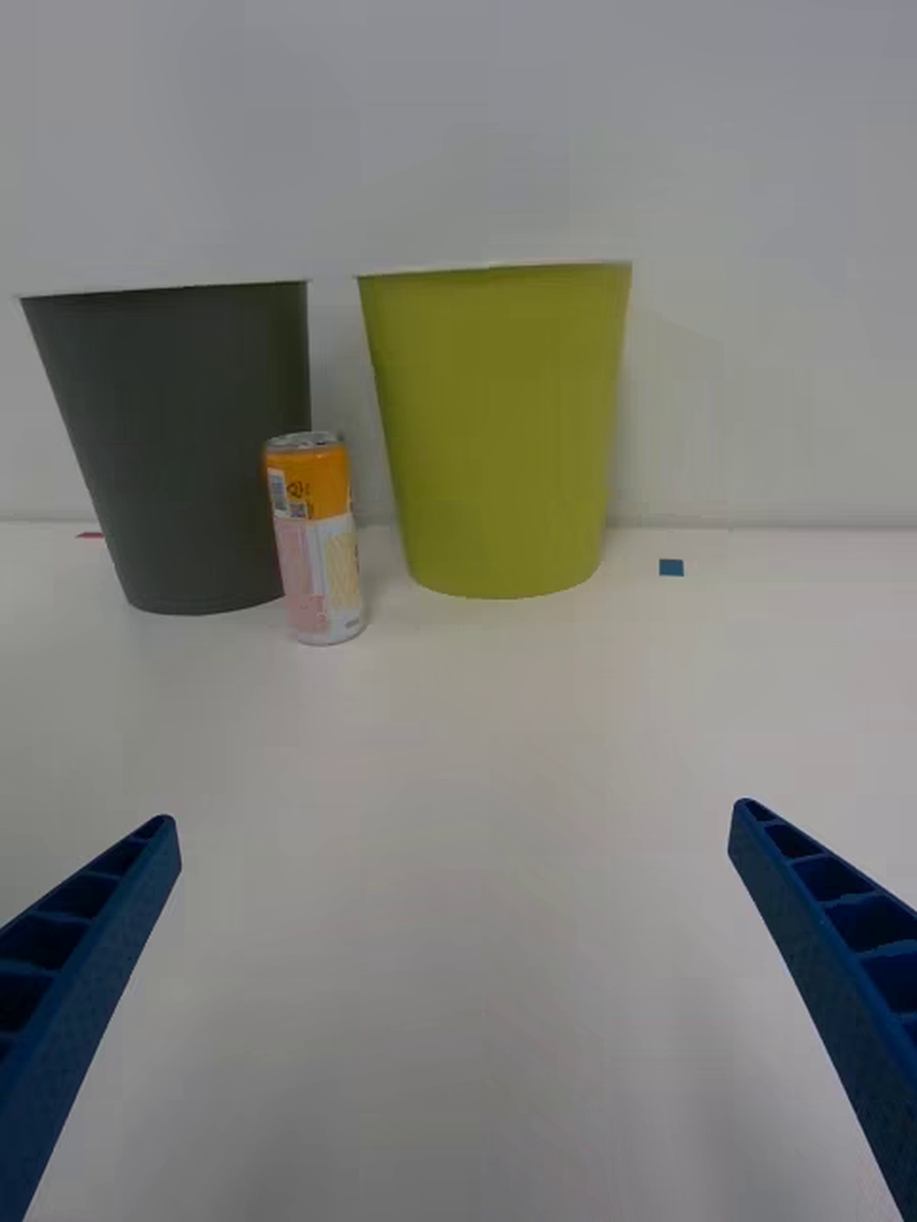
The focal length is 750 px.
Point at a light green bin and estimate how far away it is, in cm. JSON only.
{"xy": [497, 430], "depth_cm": 50.4}
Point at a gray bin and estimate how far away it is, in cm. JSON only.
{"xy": [176, 443], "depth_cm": 50.2}
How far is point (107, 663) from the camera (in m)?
0.497
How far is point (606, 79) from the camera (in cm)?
55.6
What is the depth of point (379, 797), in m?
0.354
